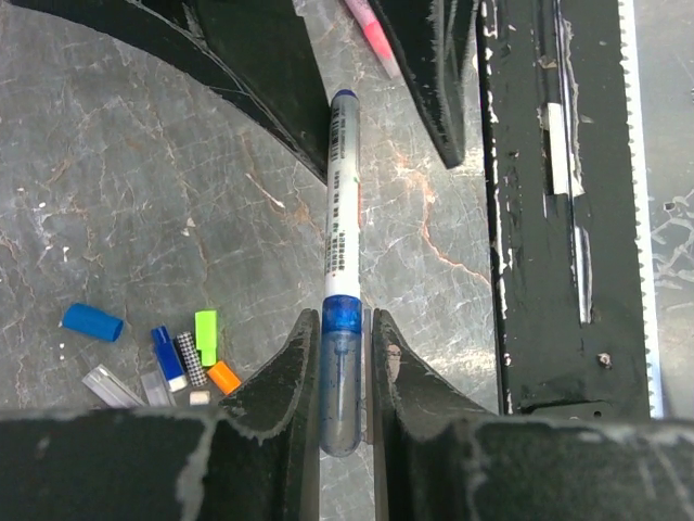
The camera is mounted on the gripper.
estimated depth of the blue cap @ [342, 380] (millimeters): 123
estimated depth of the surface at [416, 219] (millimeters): 333
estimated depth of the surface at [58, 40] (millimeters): 303
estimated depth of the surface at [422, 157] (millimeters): 336
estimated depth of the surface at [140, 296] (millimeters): 304
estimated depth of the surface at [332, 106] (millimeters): 177
